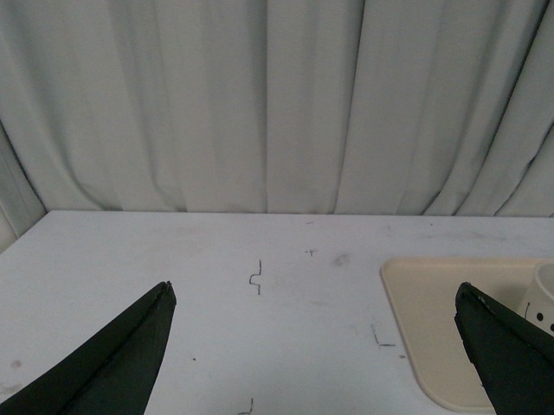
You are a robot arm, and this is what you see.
1. How much distance separates the camera from the spot at pixel (91,279)? In mm, please. No need to be exact.
479 mm
2. is the spot at pixel (208,182) closer than 970 mm to the camera
True or false?
True
3. In this picture, how far from the camera is the spot at pixel (176,98)? In mm, please. No need to be exact.
483 mm
